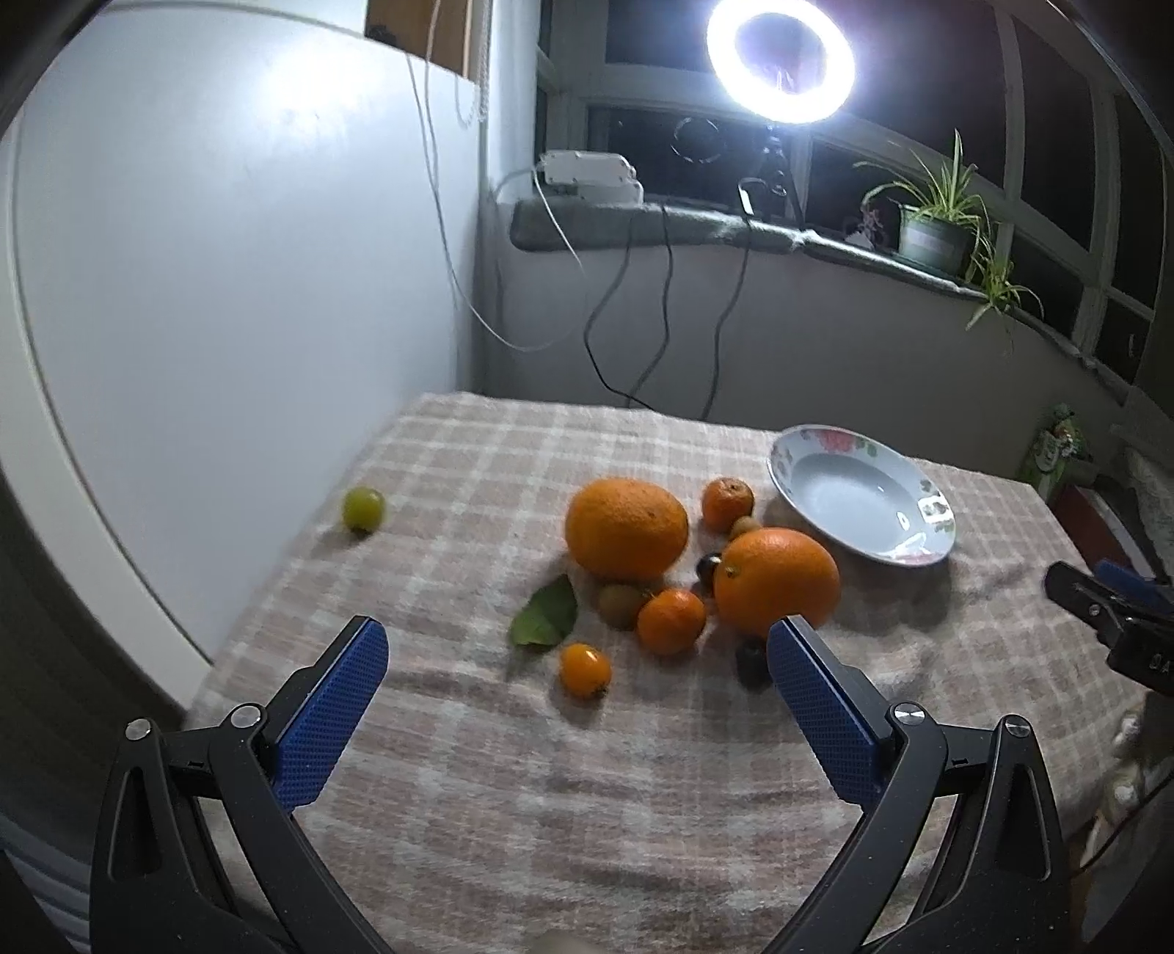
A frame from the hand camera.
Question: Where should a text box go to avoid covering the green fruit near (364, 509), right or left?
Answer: right

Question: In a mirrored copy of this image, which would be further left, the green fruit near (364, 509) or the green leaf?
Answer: the green leaf

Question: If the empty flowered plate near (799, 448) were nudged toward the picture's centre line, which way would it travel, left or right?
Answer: left

